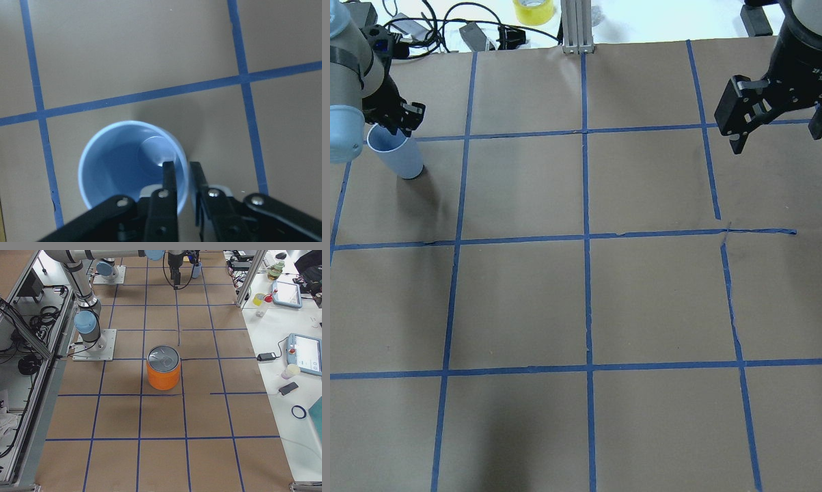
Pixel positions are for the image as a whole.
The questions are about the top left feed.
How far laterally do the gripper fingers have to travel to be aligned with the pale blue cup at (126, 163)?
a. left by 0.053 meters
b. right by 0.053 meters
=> a
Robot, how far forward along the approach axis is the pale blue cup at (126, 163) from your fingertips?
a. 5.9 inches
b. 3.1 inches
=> b
